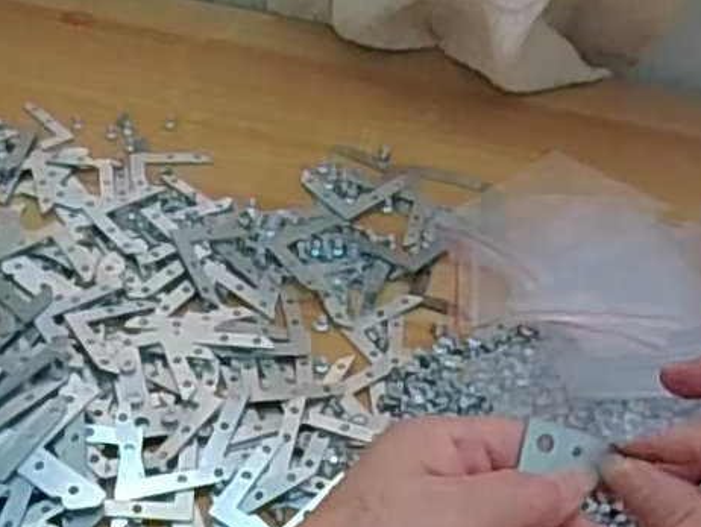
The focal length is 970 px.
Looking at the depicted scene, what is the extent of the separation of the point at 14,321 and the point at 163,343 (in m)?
0.066

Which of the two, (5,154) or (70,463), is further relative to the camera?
(5,154)

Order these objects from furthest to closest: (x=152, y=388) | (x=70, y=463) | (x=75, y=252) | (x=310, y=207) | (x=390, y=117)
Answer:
(x=390, y=117) > (x=310, y=207) > (x=75, y=252) > (x=152, y=388) > (x=70, y=463)

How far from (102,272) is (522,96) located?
0.294 metres

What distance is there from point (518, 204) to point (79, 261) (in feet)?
0.731

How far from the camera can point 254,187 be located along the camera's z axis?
0.514 meters

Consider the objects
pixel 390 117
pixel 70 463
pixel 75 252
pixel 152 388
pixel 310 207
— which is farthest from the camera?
pixel 390 117

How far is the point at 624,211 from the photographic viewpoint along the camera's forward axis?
505 mm

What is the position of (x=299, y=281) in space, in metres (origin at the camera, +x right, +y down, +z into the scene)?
(-0.024, 0.009, 0.455)

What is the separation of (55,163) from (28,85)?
0.086m

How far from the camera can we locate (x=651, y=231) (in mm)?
493

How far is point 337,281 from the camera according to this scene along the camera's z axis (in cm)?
45.8

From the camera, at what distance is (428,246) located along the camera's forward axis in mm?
484

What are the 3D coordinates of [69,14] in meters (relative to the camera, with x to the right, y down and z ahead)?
(-0.186, -0.164, 0.643)

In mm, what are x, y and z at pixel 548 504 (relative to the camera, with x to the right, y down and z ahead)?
(58, 71, 286)

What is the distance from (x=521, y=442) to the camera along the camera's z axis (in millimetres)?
307

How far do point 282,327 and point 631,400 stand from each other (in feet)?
0.494

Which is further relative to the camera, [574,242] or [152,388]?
[574,242]

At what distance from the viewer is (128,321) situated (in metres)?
0.422

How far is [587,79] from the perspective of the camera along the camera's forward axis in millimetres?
633

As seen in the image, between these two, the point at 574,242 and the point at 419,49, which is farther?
the point at 419,49

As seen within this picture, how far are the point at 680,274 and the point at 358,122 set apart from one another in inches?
8.07

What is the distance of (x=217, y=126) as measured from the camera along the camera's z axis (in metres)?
0.558
